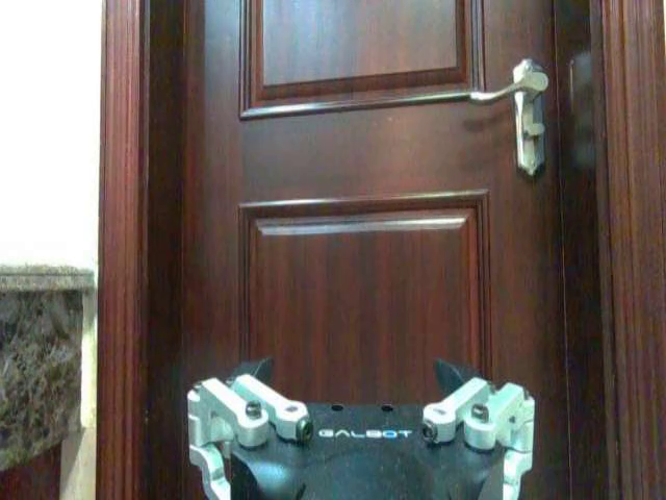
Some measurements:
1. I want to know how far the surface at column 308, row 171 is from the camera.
Depth: 0.633 metres.
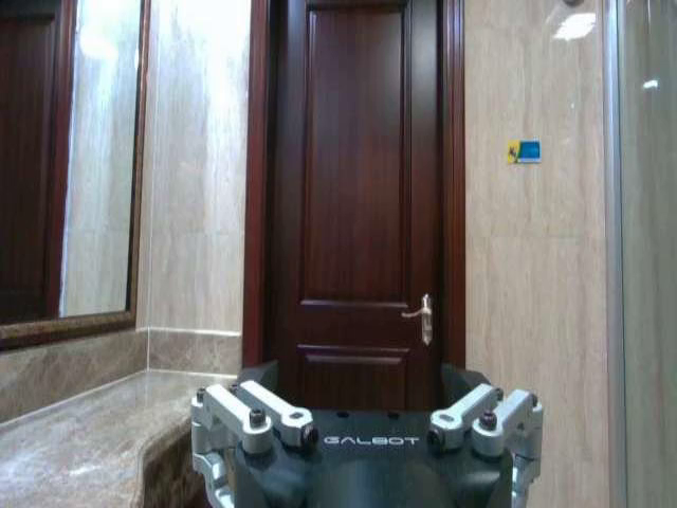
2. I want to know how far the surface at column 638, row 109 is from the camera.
Depth: 1.264 metres.
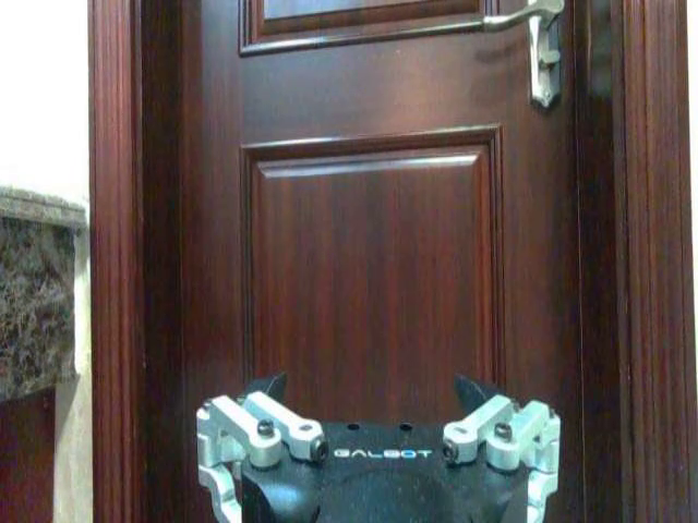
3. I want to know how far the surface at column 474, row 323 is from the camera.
Depth: 0.591 metres.
